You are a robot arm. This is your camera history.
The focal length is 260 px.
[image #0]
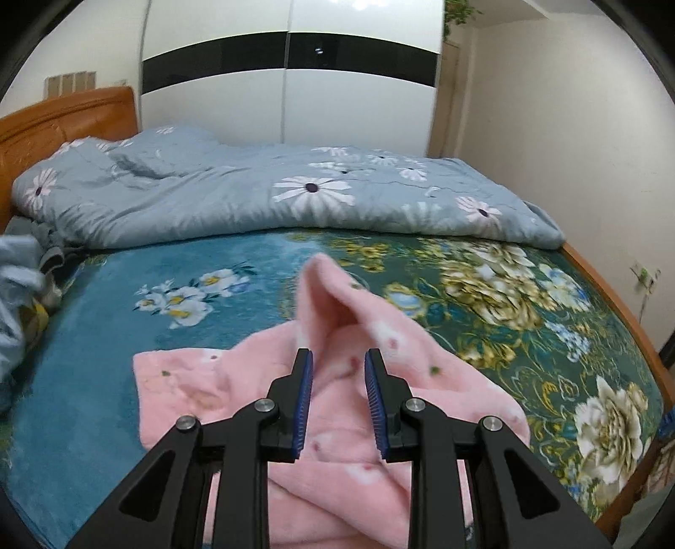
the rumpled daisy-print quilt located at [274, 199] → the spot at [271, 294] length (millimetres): 264
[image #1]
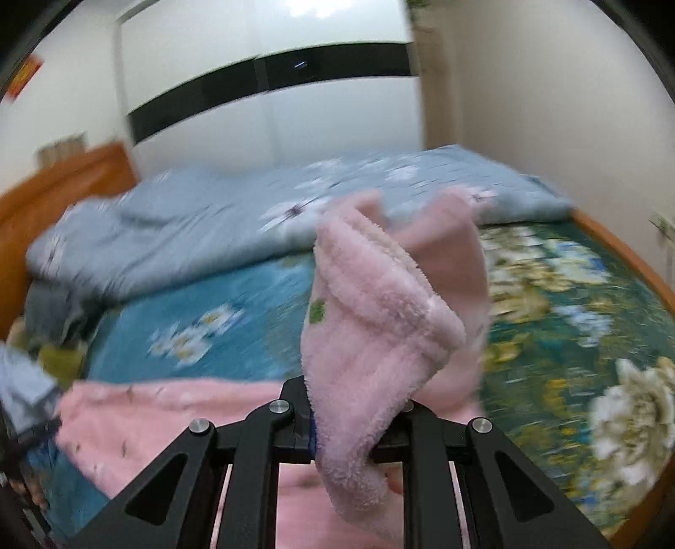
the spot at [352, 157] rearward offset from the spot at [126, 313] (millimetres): 706
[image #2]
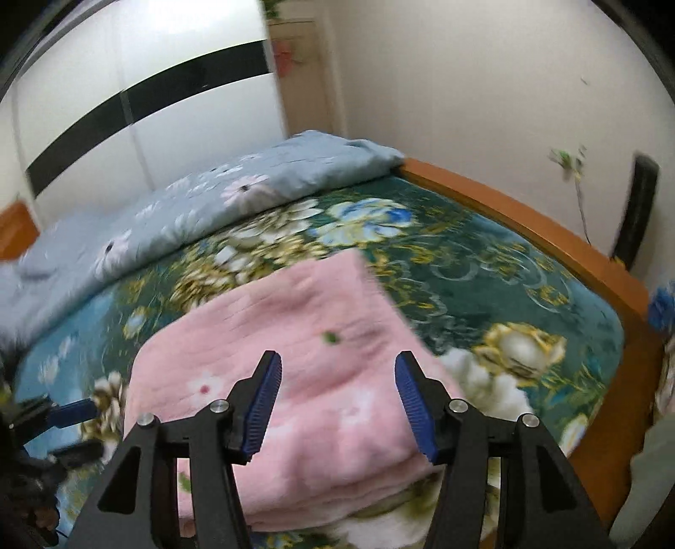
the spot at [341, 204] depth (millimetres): 561
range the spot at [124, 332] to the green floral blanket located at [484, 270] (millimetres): 624
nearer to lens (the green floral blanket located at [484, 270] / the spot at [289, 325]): spot at [289, 325]
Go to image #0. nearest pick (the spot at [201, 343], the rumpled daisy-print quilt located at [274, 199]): spot at [201, 343]
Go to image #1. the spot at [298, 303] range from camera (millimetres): 469
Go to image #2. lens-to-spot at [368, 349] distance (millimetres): 174
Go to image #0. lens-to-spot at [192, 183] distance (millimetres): 648
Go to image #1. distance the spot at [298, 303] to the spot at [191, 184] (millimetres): 1112
